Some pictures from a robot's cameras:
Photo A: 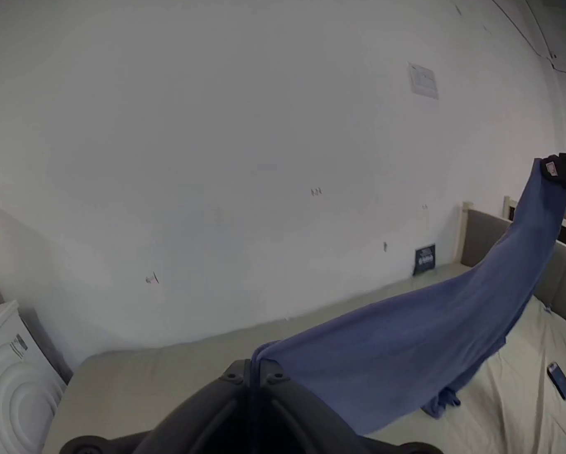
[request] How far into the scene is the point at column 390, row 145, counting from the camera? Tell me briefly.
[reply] Looks like 0.914 metres.
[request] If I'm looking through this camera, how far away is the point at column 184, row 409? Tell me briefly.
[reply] About 0.058 metres.
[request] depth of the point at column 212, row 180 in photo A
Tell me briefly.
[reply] 0.733 metres.
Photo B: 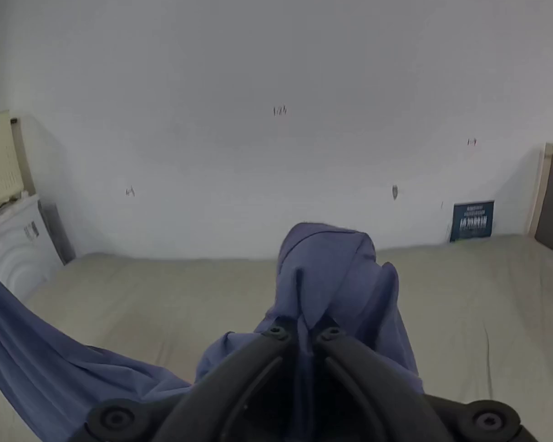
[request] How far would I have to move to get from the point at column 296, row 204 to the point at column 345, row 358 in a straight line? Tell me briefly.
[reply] Estimated: 0.767 metres.
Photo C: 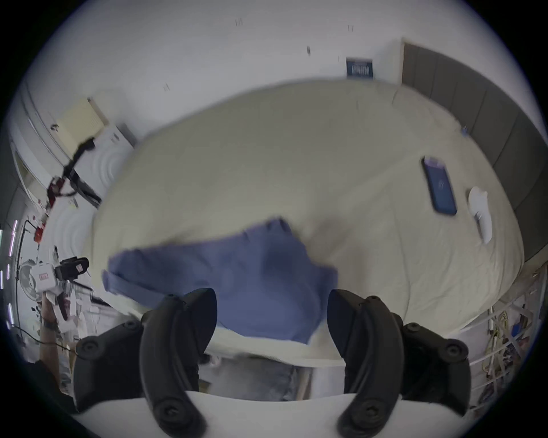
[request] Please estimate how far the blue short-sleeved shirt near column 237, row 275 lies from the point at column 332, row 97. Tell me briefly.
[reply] Somewhere around 0.670 metres.
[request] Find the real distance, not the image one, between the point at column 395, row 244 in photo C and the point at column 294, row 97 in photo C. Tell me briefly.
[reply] About 0.658 metres apart.
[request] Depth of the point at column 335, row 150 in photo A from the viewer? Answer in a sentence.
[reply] It's about 0.842 metres away.
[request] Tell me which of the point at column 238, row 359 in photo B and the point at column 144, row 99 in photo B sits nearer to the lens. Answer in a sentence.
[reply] The point at column 238, row 359 in photo B is nearer the lens.
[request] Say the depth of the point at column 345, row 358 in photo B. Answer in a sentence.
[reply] It's 0.073 metres away.
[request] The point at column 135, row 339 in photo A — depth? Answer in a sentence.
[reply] Its depth is about 0.744 metres.
